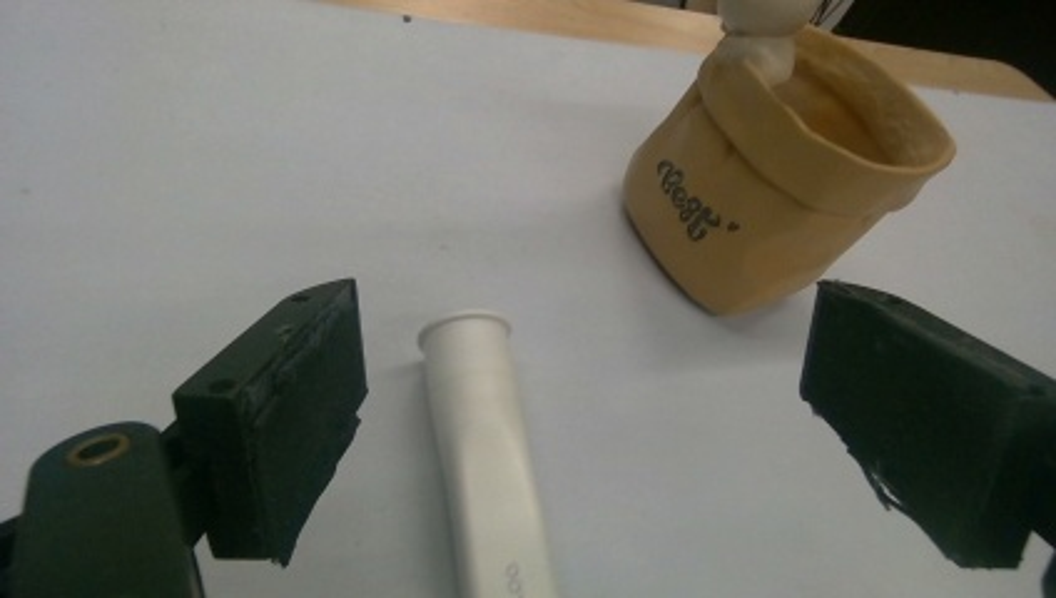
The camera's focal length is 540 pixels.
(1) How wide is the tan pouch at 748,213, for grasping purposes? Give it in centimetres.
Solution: That'd be about 9.9 centimetres.
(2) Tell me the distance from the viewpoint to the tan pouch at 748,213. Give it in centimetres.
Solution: It's 16.7 centimetres away.
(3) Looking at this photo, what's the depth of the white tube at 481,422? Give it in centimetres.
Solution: 13.4 centimetres.
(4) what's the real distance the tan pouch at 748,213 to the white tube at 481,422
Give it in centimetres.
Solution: About 10.3 centimetres apart.
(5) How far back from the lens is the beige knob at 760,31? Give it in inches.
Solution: Close to 6.0 inches.
